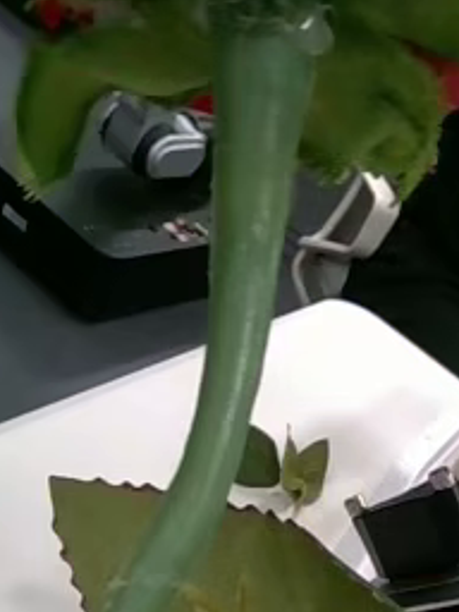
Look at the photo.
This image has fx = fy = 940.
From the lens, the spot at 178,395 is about 0.74 m away.
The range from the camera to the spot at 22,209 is 2.21 m.
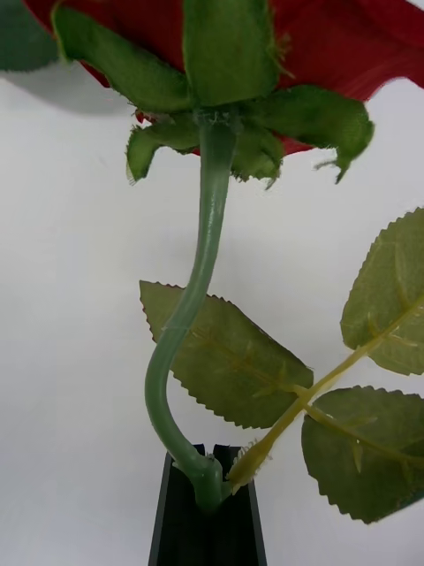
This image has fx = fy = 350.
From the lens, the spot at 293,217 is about 0.29 m away.
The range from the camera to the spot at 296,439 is 0.29 m.
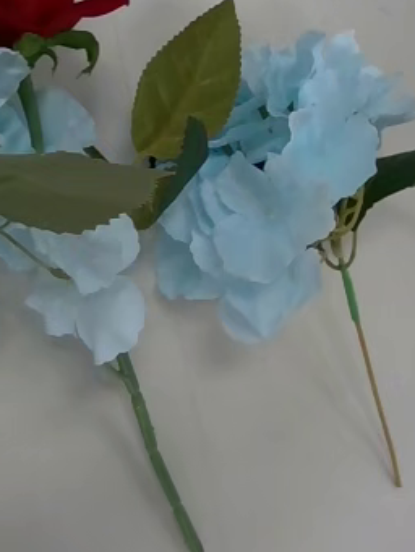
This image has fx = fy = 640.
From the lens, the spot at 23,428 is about 0.27 m away.
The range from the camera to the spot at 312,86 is 0.27 m.
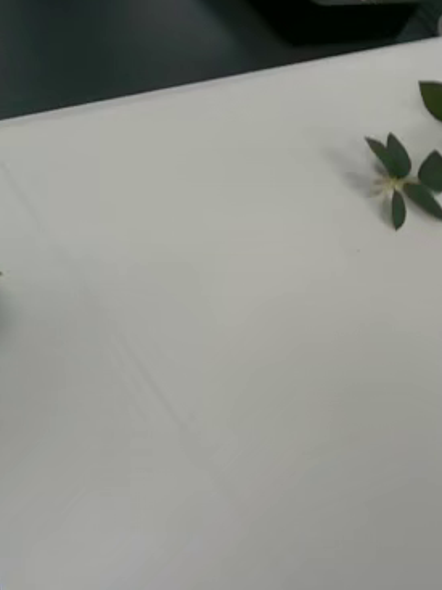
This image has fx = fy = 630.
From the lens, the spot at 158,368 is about 0.40 m away.
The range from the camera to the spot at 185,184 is 0.50 m.
